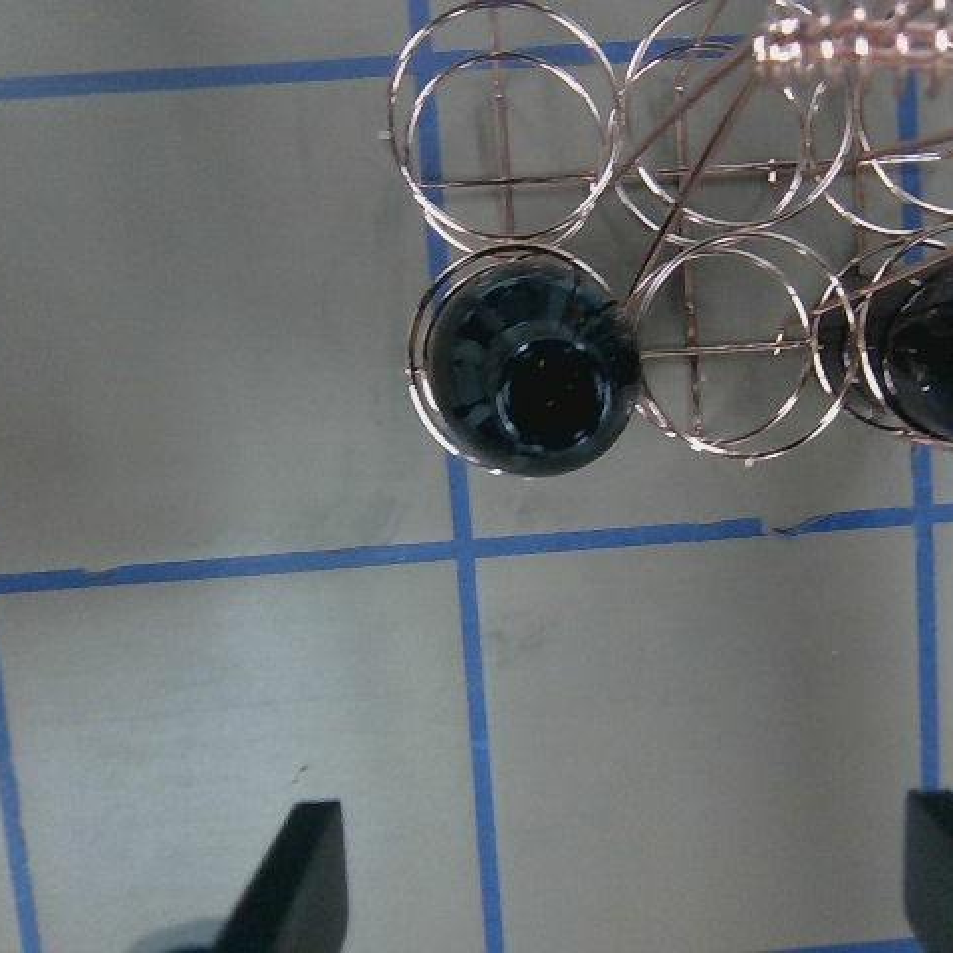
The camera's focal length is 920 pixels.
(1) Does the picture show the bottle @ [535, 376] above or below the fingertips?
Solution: above
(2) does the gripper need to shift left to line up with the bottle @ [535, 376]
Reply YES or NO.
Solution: YES
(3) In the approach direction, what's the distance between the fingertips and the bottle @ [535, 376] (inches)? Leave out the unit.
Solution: 2.1
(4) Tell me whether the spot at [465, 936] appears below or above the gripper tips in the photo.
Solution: below
